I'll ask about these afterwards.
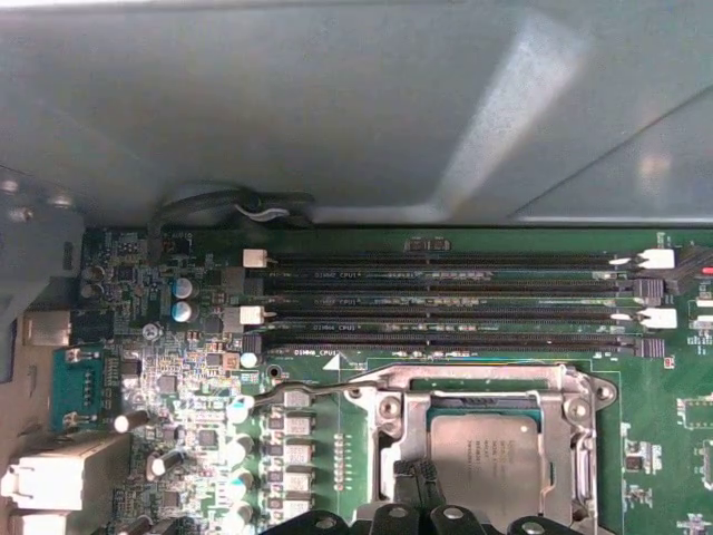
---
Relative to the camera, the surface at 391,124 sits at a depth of 87 millimetres.
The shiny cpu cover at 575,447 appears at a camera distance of 159 millimetres.
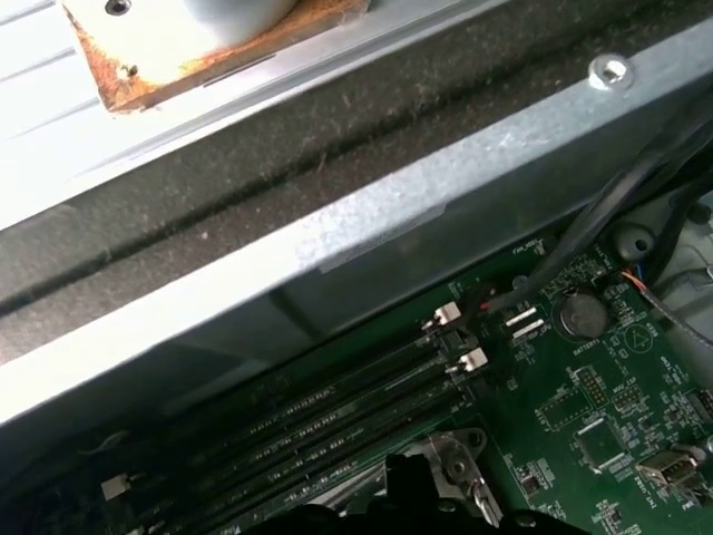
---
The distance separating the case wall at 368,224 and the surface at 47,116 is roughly 275 millimetres.
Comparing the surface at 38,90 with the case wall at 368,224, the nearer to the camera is the case wall at 368,224.
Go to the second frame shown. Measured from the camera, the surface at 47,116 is 243 millimetres away.
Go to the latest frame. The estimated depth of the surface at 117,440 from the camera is 166 millimetres.
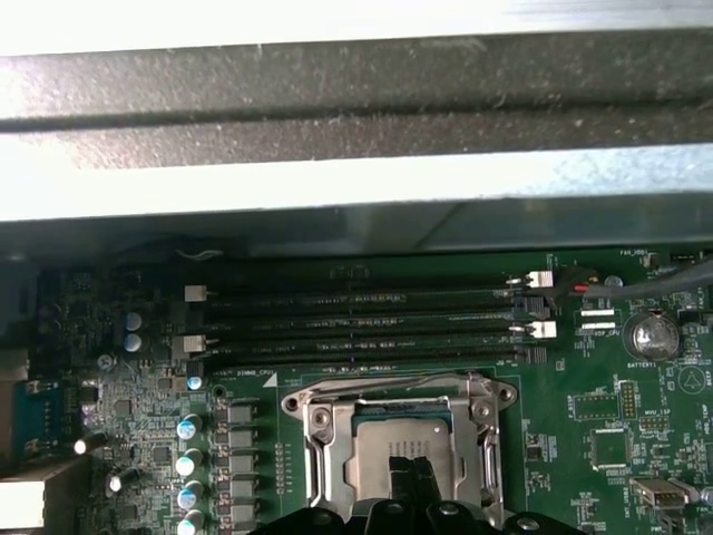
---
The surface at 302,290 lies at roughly 195 millimetres from the camera.
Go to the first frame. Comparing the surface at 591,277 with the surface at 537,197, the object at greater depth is the surface at 591,277.
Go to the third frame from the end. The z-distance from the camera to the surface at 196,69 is 66 millimetres.
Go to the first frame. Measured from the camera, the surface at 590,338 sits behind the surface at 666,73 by 104 millimetres.
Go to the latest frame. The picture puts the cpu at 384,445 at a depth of 183 millimetres.
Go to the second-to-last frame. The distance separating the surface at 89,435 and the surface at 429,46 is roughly 169 millimetres.
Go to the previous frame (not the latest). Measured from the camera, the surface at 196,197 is 45 millimetres away.
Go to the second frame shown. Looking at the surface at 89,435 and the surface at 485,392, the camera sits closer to the surface at 89,435.
